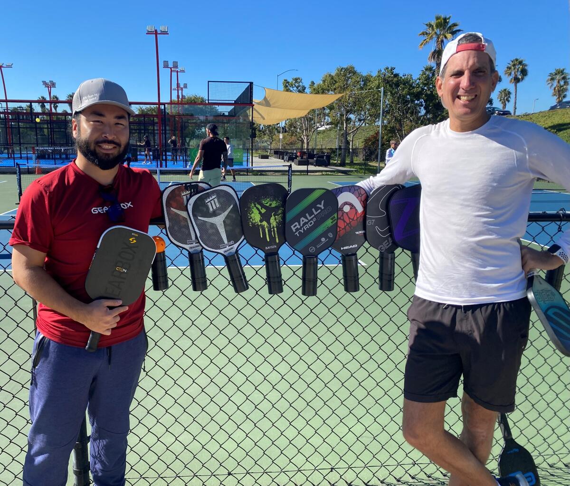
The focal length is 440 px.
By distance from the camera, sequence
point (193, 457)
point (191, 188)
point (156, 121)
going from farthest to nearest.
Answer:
1. point (156, 121)
2. point (193, 457)
3. point (191, 188)

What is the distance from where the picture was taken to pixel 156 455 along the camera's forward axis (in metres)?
2.65

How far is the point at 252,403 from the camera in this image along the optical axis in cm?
312

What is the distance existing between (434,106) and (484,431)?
1250 inches

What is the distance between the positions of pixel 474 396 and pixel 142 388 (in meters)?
2.17

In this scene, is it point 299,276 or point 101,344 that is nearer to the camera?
point 101,344

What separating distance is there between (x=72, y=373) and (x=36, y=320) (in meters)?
0.38

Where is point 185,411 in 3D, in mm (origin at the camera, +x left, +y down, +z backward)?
(690, 1171, -3047)

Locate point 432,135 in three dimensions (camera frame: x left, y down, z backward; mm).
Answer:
(-640, -466, -1892)

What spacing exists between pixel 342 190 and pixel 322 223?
192 mm

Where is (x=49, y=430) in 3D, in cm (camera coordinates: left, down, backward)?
(87, 69, -161)

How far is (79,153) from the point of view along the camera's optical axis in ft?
5.59

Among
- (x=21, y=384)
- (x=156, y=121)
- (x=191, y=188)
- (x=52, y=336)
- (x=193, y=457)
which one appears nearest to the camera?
(x=52, y=336)

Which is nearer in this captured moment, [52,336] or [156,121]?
[52,336]

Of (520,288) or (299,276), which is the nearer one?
(520,288)

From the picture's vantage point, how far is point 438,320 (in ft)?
5.93

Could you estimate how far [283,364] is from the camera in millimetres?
3646

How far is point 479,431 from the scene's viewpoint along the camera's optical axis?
1.91m

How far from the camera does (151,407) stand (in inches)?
121

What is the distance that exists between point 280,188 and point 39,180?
39.6 inches

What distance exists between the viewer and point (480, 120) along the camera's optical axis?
1765 mm

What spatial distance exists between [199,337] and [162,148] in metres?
22.1

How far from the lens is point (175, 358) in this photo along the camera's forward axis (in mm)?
3734
